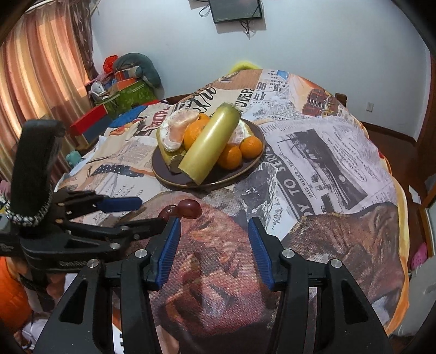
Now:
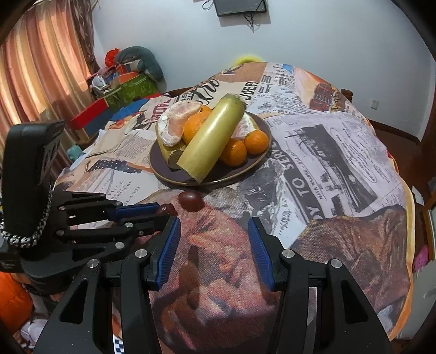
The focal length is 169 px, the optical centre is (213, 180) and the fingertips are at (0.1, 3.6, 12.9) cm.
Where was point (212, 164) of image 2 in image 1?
[210, 167]
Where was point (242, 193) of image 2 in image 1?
[238, 193]
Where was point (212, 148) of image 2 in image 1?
[211, 153]
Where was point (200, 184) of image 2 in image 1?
[200, 186]
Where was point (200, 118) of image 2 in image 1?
[199, 125]
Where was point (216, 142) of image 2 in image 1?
[214, 147]
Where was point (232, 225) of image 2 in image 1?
[230, 222]
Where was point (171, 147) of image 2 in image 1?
[172, 152]
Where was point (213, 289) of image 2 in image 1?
[213, 278]
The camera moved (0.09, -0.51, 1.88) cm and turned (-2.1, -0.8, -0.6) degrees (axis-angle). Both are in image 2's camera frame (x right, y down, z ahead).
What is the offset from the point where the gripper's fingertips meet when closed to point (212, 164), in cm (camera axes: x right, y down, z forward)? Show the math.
Same point in image 1: (210, 167)
Lens distortion: small
With the camera's turn undone = (210, 167) rotated by (2.1, 0.8, 0.6) degrees = (213, 161)
Parallax in y = 161 - 164 = -3 px, too small to triangulate
Depth: about 18.3 cm
Right of the camera = (x - centre x) * depth / focal length = (212 - 213) * 18.3 / 169 = -0.1 cm
Down from the camera = (y - centre y) * depth / focal length = (164 - 180) * 18.3 / 169 = -1.7 cm
Offset = (right, down, depth) - fingertips = (-0.1, -1.7, 18.3) - (0.1, 3.6, 12.9) = (-0.2, -5.3, 5.4) cm
Is that point where the fingertips would close? no
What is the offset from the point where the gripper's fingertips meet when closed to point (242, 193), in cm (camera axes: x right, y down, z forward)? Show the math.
Same point in image 1: (238, 193)
Lens distortion: small
With the camera's turn undone = (238, 193) rotated by (2.1, 0.8, 0.6) degrees = (240, 187)
Parallax in y = 187 - 193 = -6 px, too small to triangulate
Depth: about 18.6 cm
Right of the camera = (x - centre x) * depth / focal length = (242 - 213) * 18.6 / 169 = 3.2 cm
Down from the camera = (y - centre y) * depth / focal length = (193 - 180) * 18.6 / 169 = 1.4 cm
Offset = (right, down, depth) - fingertips = (3.2, 1.4, 18.6) - (0.1, 3.6, 12.9) = (3.1, -2.2, 5.7) cm
Is that point where the fingertips would close? no
